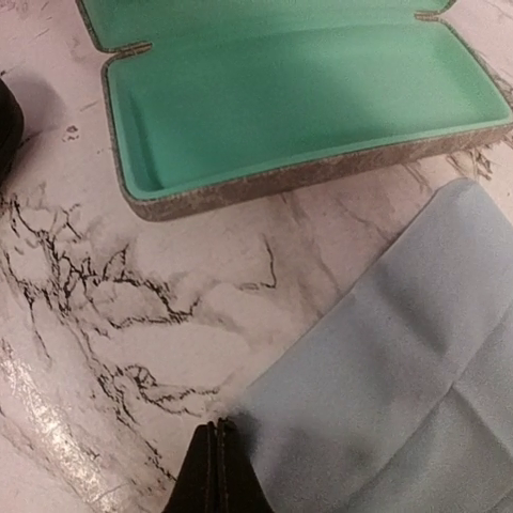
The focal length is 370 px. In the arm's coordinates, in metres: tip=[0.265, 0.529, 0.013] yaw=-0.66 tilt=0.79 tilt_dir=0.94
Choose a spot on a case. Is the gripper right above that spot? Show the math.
Case: at (243, 100)
Spot straight below the gripper: (215, 439)
Error right in the picture ≈ 0.012 m
Error up in the picture ≈ 0.115 m
Picture right, in the arm's axes = (cos(yaw), sin(yaw)) = (cos(-0.66), sin(-0.66)) = (0.790, -0.613)
Picture up, in the arm's axes = (-sin(yaw), cos(yaw)) = (0.613, 0.790)
Move = error right × picture right + error up × picture up = 0.012 × (0.790, -0.613) + 0.115 × (0.613, 0.790) = (0.080, 0.083) m
New position = tip + move = (0.265, 0.529) + (0.080, 0.083) = (0.345, 0.612) m
Distance to move = √(0.080² + 0.083²) = 0.115 m
Lined up (within 0.02 m)? 0.115 ≥ 0.02, so no
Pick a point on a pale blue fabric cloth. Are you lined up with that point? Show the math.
Pale blue fabric cloth: at (416, 401)
Spot straight below the gripper: (215, 439)
Error right in the picture ≈ 0.062 m
Error up in the picture ≈ 0.006 m
Picture right, in the arm's axes = (cos(yaw), sin(yaw)) = (cos(-0.66), sin(-0.66)) = (0.790, -0.613)
Picture up, in the arm's axes = (-sin(yaw), cos(yaw)) = (0.613, 0.790)
Move = error right × picture right + error up × picture up = 0.062 × (0.790, -0.613) + 0.006 × (0.613, 0.790) = (0.053, -0.033) m
New position = tip + move = (0.265, 0.529) + (0.053, -0.033) = (0.318, 0.496) m
Distance to move = √(0.053² + (-0.033)²) = 0.062 m
Lined up (within 0.02 m)? 0.062 ≥ 0.02, so no
